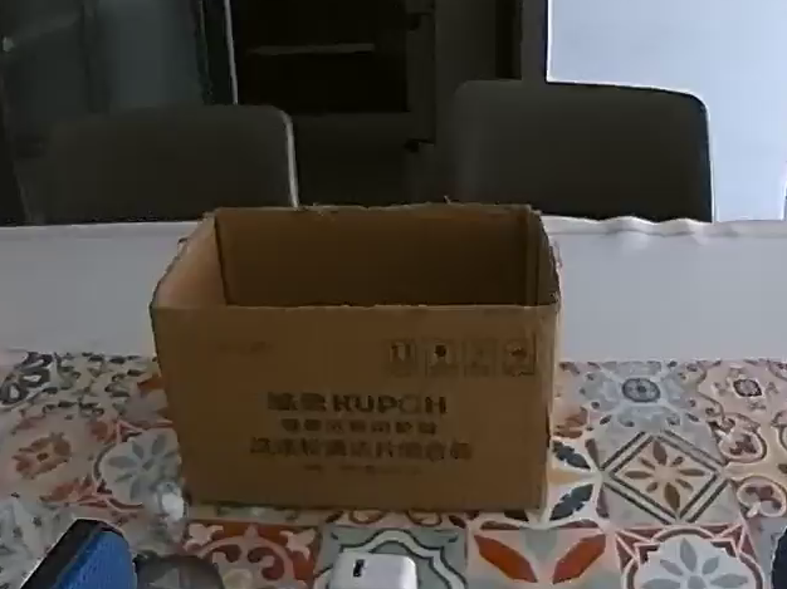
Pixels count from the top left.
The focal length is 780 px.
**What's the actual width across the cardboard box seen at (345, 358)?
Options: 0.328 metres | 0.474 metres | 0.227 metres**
0.227 metres

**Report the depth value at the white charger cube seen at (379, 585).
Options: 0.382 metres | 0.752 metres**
0.382 metres

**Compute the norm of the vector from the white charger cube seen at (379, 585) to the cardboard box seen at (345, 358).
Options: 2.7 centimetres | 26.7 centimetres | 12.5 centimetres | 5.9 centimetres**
12.5 centimetres

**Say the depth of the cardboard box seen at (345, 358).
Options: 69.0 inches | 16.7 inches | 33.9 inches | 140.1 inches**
16.7 inches

